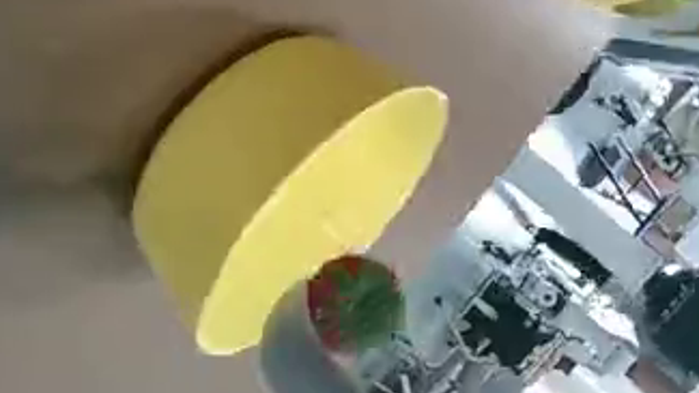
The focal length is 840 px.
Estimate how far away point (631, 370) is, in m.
2.280
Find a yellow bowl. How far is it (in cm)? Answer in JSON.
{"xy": [284, 168], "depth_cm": 23.1}
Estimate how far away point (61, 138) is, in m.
0.221
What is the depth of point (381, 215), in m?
0.339
